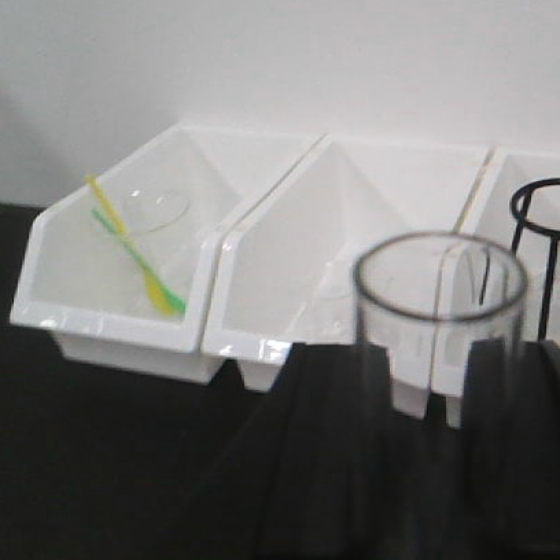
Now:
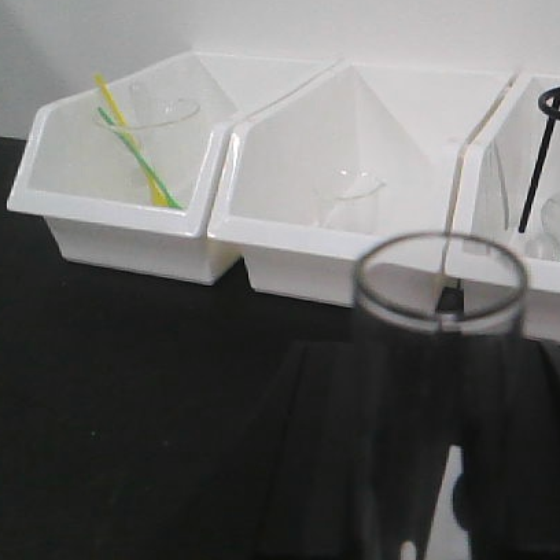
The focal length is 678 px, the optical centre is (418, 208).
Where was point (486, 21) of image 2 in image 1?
[459, 104]
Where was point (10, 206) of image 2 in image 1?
[12, 319]
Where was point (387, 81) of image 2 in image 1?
[367, 158]
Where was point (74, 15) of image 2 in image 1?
[59, 95]
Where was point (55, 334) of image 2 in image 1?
[67, 445]
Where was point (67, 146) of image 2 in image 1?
[64, 253]
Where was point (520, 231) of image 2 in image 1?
hidden
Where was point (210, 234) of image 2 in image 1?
[205, 348]
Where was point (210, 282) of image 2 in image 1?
[206, 381]
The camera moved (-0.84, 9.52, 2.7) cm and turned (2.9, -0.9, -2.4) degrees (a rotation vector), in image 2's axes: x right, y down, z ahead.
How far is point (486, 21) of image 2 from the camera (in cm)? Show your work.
Match in image 1: (459, 104)
Lens distortion: small
Corrected for the turn = (459, 104) rotated by (-2.9, 0.9, 2.4) degrees = (473, 141)
Shift in y = 141 - 21 = 120 px
Pixels from centre = 141 - 208 = -67 px
Depth = (focal length × move down - pixels from centre × move ahead) / shift = (678 × 9.52 - (-67) × 2.7) / 120 = (6454.56 - (-180.9)) / 120 = 6635.46 / 120 = 55.3 cm
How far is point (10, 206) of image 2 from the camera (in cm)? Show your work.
Match in image 1: (12, 319)
Lens distortion: small
Corrected for the turn = (12, 319) rotated by (-2.9, 0.9, 2.4) degrees = (18, 336)
Shift in y = 336 - 206 = 130 px
Pixels from centre = 336 - 208 = 128 px
Depth = (focal length × move down - pixels from centre × move ahead) / shift = (678 × 9.52 - 128 × 2.7) / 130 = (6454.56 - 345.6) / 130 = 6108.96 / 130 = 47.0 cm
